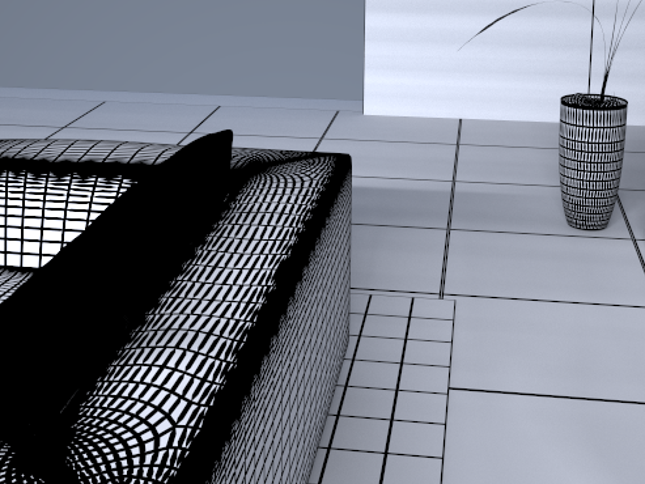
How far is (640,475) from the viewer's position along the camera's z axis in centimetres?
243

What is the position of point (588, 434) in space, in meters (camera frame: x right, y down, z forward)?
(0.57, 0.41, 2.59)

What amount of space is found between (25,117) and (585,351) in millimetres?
3368

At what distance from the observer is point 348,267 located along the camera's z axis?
8.92 ft

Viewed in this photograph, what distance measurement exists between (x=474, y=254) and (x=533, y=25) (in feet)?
6.69

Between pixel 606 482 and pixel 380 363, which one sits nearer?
pixel 606 482

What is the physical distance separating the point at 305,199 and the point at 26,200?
0.70 meters

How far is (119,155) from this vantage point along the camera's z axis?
2.62m

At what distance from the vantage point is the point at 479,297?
334 cm

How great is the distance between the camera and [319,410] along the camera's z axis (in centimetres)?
233

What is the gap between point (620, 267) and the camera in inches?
142

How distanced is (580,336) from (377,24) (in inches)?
107

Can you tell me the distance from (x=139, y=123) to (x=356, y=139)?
1049 mm

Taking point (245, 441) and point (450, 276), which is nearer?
point (245, 441)

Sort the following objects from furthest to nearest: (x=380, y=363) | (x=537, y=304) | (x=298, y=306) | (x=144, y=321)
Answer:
(x=537, y=304), (x=380, y=363), (x=298, y=306), (x=144, y=321)

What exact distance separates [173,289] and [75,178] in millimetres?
822

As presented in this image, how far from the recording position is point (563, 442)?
8.38 feet

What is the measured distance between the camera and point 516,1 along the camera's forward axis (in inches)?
210

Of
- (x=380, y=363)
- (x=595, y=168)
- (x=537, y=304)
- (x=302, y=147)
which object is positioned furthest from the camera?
(x=302, y=147)

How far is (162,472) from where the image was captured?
132cm

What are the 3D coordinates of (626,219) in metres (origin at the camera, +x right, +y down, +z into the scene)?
(1.06, -0.08, 4.07)

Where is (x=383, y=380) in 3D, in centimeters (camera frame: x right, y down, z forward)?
(15, 32, 282)

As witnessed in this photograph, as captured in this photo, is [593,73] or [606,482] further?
[593,73]
